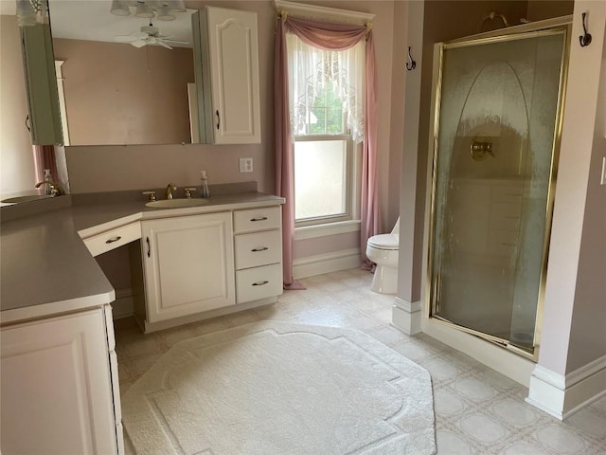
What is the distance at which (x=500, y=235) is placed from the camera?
253 centimetres

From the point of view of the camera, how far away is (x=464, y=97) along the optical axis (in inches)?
101

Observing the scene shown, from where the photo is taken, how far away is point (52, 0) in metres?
2.70

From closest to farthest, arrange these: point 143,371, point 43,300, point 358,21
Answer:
1. point 43,300
2. point 143,371
3. point 358,21

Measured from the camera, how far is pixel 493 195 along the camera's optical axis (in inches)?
100

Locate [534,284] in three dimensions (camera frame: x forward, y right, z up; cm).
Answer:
(235, 120, -30)

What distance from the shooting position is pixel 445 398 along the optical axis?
2189 mm

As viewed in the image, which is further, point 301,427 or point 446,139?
point 446,139

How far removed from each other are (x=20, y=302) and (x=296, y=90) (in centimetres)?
288

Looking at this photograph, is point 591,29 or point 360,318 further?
point 360,318

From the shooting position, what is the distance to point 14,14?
2389mm

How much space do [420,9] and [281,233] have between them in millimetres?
1737

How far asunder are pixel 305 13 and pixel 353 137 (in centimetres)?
108

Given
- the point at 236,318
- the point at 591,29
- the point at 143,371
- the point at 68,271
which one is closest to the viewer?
the point at 68,271

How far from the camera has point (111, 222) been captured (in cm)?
240

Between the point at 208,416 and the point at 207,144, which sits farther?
the point at 207,144

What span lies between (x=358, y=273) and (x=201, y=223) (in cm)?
177

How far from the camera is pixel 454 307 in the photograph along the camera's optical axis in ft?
9.14

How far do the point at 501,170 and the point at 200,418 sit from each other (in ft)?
6.56

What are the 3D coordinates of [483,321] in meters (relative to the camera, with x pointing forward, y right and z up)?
(2.62, 1.05, -0.55)

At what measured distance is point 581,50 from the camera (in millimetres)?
1840

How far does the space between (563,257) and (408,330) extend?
114 centimetres

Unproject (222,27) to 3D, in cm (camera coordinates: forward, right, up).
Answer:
(302, -53, 133)
